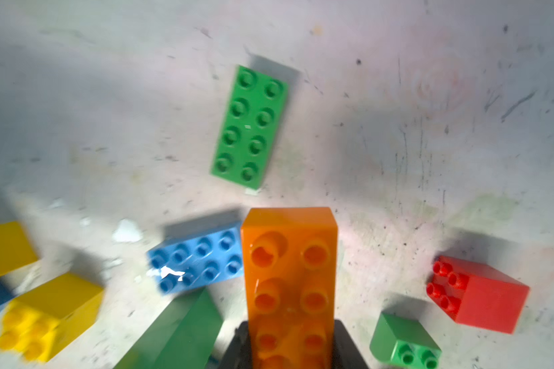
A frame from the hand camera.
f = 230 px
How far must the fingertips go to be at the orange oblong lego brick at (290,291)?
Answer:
3 centimeters.
